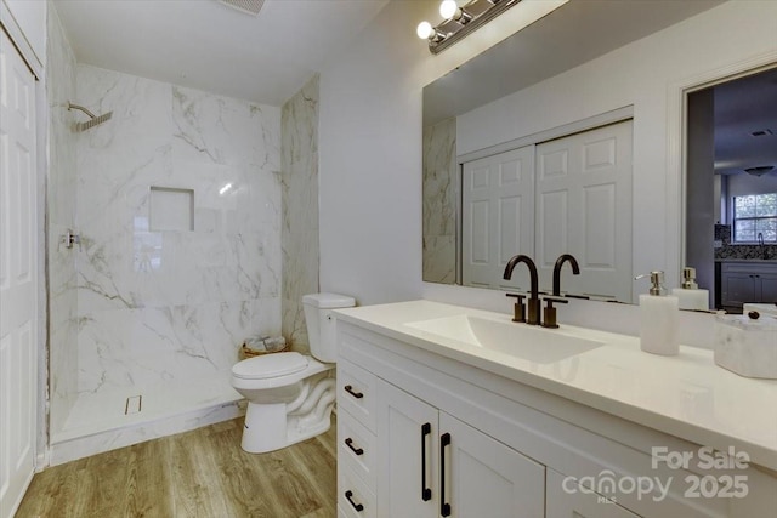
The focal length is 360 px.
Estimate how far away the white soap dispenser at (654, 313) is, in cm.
84.2
